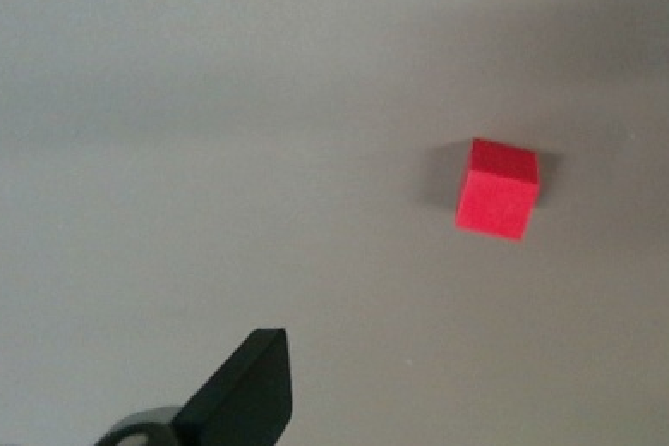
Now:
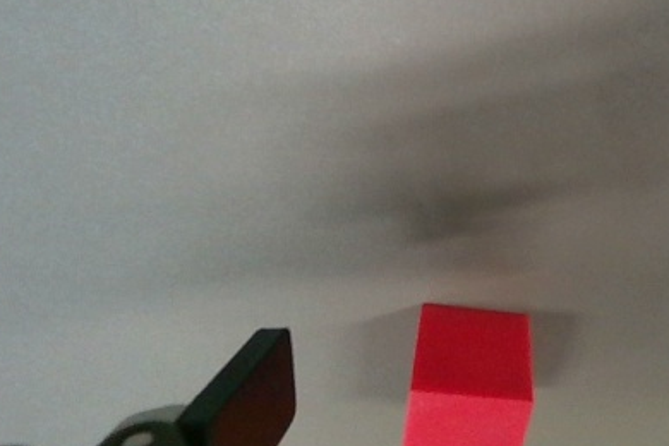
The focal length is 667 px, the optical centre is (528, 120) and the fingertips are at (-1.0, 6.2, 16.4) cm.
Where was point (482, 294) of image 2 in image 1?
[510, 136]
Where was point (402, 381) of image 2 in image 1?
[454, 184]
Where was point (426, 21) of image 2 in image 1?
out of view
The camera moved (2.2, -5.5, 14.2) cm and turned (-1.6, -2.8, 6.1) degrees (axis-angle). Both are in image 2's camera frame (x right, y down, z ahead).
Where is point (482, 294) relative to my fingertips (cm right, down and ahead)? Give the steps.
Same point in image 1: (510, 136)
Lens distortion: small
Without the rotation = (510, 136) rotated by (1.6, 2.8, -6.1) degrees = (543, 117)
Disparity in y = 117 − 294 = -177 px
Pixels from centre = 117 − 120 = -3 px
Depth = (focal length × move down − pixels from centre × move ahead) ÷ disparity = (667 × (-5.5) − (-3) × 14.2) ÷ (-177) = (-3668.5 − (-42.6)) ÷ (-177) = -3625.9 ÷ (-177) = 20.5 cm
Right of the camera = (x − centre x) × depth ÷ focal length = (482 − 528) × 20.5 ÷ 667 = -1.4 cm
Down from the camera = (y − centre y) × depth ÷ focal length = (294 − 120) × 20.5 ÷ 667 = 5.3 cm
Offset = (right, down, depth) − fingertips = (-1.4, 5.3, 20.5) − (-1.0, 6.2, 16.4) = (-0.4, -0.9, 4.1) cm
Between the fingers? no
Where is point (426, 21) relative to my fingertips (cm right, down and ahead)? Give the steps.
Same point in image 1: out of view, so can't triangulate
Depth ≈ 16.3 cm
Right of the camera = (x − centre x) × depth ÷ focal length = (426 − 528) × 16.3 ÷ 667 = -2.5 cm
Down from the camera = (y − centre y) × depth ÷ focal length = (21 − 120) × 16.3 ÷ 667 = -2.4 cm
Offset = (right, down, depth) − fingertips = (-2.5, -2.4, 16.3) − (-1.0, 6.2, 16.4) = (-1.5, -8.6, -0.1) cm
Between the fingers? no
